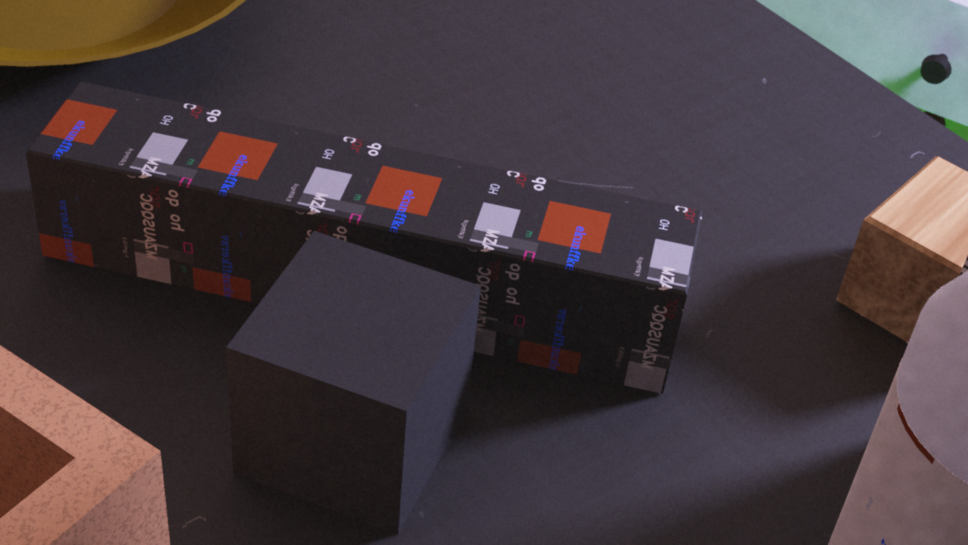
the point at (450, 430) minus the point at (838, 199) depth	-4.1 inches
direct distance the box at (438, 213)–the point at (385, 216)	0.6 inches
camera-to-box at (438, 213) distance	17.3 inches
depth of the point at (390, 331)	15.4 inches
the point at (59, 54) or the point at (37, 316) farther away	the point at (59, 54)
